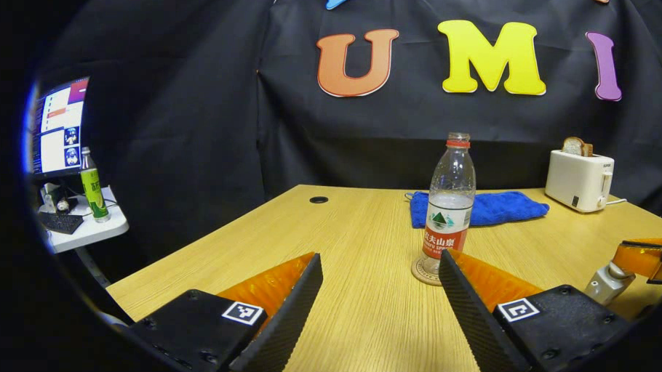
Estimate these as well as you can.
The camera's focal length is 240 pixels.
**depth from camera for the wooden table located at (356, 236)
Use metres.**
About 0.423 m.

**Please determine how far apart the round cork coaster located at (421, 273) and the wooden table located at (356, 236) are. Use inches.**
About 6.5 in apart.

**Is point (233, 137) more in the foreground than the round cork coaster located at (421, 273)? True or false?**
false

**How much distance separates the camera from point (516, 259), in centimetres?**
It's 25.8 cm away.

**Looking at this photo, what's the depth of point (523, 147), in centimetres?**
Roughly 50.1 cm from the viewpoint.

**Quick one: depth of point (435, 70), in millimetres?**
The camera is 565 mm from point (435, 70).

